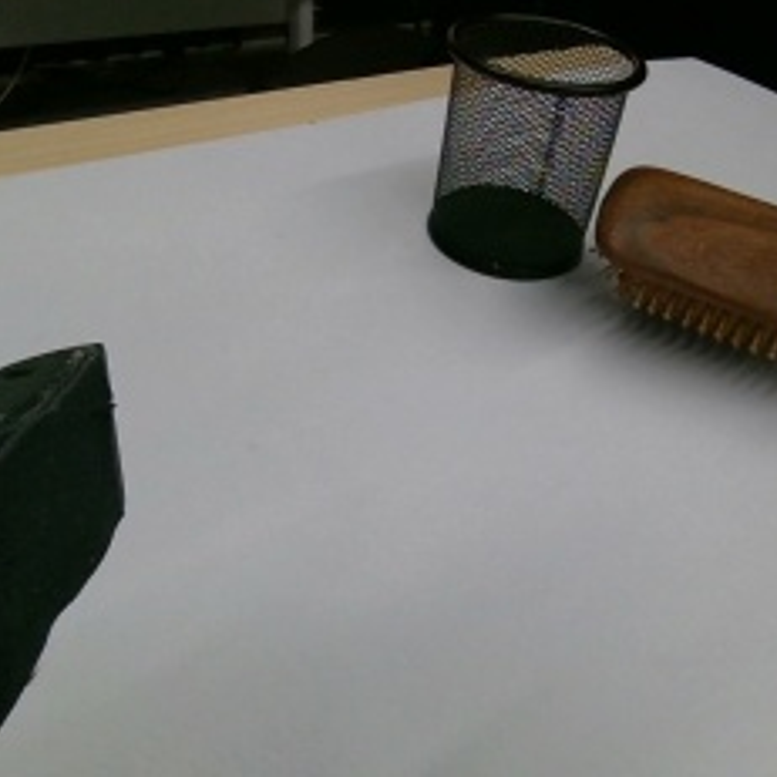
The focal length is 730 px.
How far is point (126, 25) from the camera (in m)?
1.488
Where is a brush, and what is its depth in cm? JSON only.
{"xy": [758, 267], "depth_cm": 29.6}
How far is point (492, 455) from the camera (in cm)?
27.5
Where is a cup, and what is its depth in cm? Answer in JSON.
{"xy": [529, 139], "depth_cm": 31.4}
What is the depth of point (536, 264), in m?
0.358
